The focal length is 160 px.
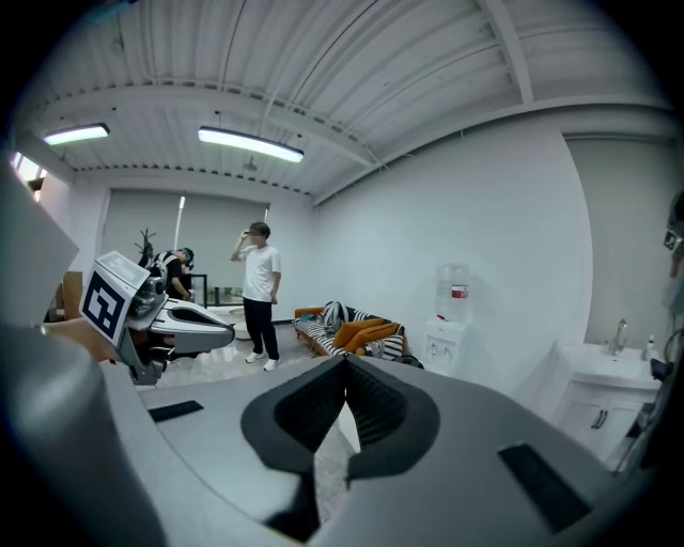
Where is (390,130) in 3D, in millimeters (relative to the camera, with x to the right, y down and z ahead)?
(511, -1675, 1476)

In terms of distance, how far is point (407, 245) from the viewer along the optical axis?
1714 mm

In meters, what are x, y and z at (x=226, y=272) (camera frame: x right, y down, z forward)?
(-2.225, -0.022, 2.561)

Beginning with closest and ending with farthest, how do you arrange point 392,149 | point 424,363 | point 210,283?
1. point 424,363
2. point 392,149
3. point 210,283

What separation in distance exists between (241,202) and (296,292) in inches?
83.37

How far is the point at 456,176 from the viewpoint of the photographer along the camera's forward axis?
1.25 metres

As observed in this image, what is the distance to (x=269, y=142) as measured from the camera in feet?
4.25

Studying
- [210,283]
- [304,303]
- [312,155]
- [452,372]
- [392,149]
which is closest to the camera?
[452,372]

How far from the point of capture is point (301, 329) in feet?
7.27

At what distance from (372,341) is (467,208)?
4.927 ft

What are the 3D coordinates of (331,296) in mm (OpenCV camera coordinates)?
(-266, 400, 2840)

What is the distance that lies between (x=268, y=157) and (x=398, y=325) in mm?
2905

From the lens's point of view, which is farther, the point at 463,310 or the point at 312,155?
the point at 312,155

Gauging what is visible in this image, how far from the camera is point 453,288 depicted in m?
1.07

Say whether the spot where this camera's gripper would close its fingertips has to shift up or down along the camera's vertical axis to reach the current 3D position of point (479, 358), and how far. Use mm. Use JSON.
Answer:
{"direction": "down", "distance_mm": 664}

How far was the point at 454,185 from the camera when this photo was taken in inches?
50.41

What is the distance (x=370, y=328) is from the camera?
1.48m

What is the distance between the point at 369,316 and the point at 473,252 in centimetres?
140.9

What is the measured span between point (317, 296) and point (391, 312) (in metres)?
1.77

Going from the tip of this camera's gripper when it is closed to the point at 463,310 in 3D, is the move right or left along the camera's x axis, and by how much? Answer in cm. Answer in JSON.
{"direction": "right", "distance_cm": 90.1}

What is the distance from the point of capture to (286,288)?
3120 millimetres

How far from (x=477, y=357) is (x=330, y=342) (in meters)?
1.44

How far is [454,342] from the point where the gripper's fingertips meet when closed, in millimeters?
1271

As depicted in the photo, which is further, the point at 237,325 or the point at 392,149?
the point at 237,325

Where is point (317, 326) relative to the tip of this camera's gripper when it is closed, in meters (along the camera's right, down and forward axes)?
(-0.380, 0.651, 1.979)

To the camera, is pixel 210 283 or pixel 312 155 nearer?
pixel 312 155

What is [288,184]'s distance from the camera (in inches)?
111.62
